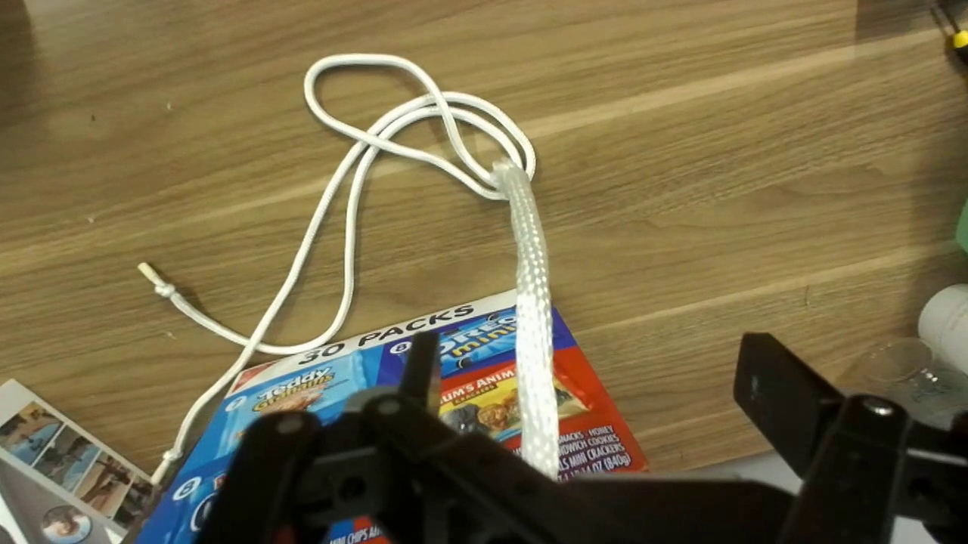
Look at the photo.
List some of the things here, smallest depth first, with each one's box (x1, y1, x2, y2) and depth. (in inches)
snack variety pack box: [134, 291, 646, 544], 13.5 in
clear plastic bottle: [841, 338, 968, 428], 17.7 in

